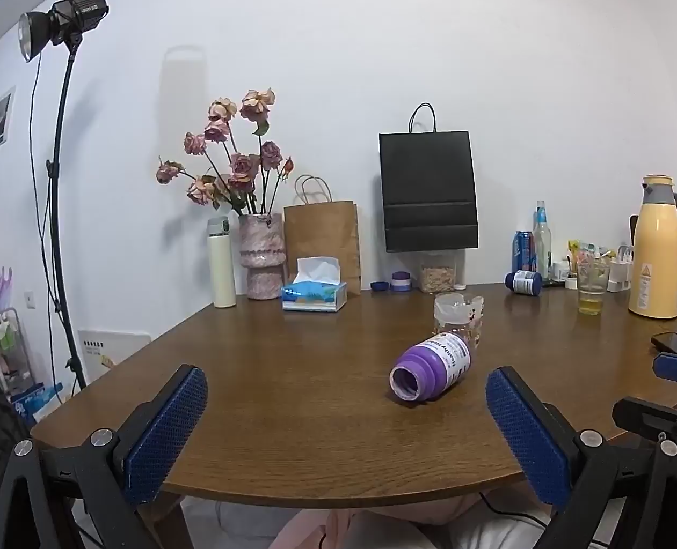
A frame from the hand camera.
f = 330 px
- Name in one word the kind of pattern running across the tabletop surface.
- woodgrain
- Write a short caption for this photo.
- Robot grippers at a cluttered wooden table
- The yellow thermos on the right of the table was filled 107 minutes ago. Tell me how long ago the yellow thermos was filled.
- 107 minutes ago
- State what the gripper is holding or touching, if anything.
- nothing
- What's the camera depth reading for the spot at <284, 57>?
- Looks like 89.7 centimetres.
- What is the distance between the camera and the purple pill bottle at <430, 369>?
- The depth is 32.9 centimetres.
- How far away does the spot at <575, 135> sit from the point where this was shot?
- It's about 88.8 centimetres away.
